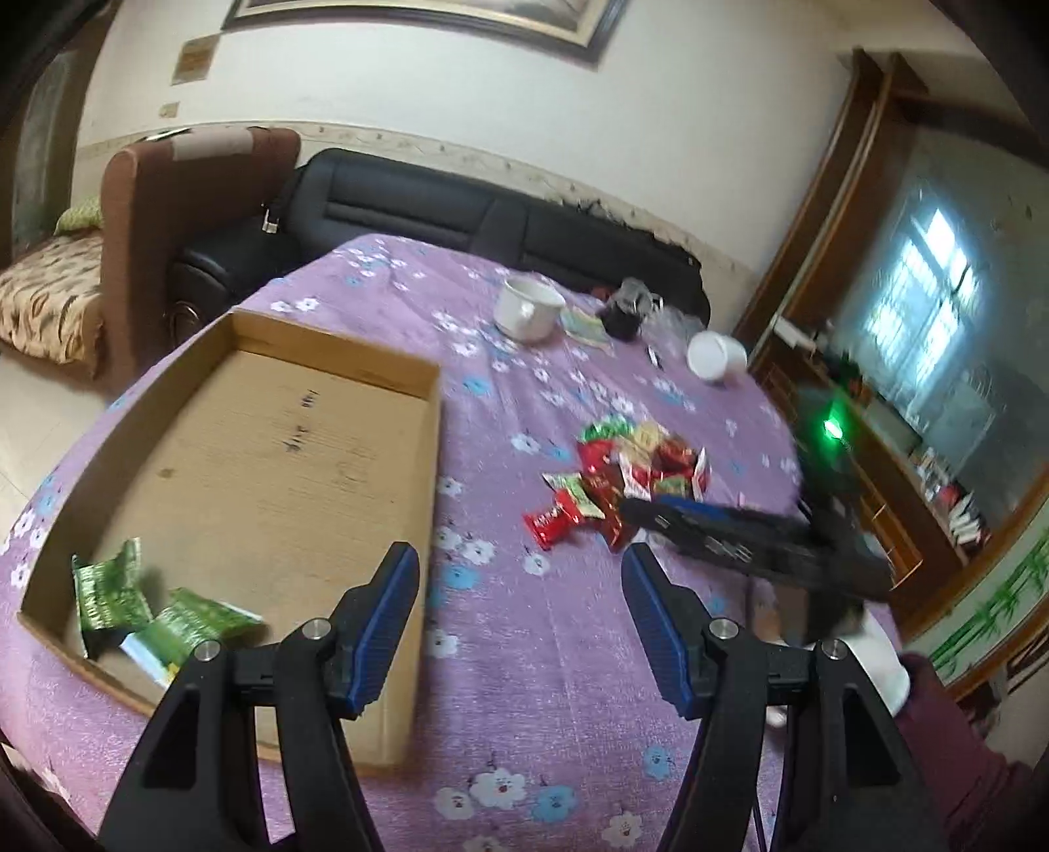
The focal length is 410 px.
Is the strip of image to the left of the cardboard tray at (267, 471) narrower than the strip to its right? yes
Would turning the camera to the right make the cardboard tray at (267, 471) drift toward the edge of the frame? yes
